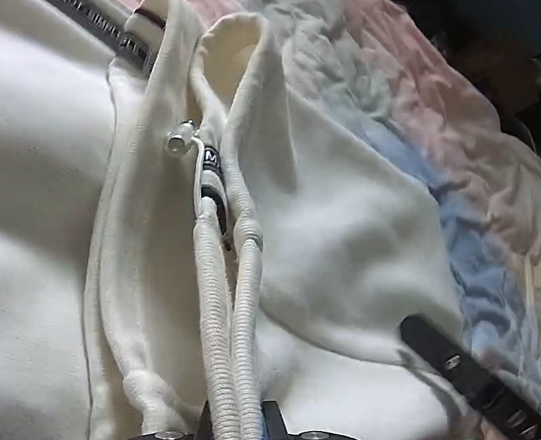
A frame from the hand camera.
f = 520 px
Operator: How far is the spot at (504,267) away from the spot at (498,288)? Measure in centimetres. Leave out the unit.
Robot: 8.9
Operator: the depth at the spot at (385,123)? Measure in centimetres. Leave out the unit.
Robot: 56.5
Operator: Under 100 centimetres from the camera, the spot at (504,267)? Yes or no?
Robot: Yes.
